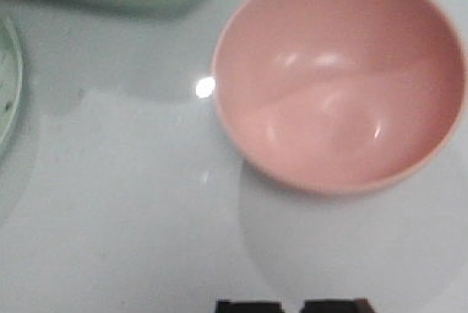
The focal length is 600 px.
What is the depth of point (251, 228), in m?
0.34
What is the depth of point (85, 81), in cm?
38.6
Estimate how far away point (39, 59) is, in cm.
39.2
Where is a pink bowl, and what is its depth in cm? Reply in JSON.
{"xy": [338, 65], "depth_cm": 36.7}
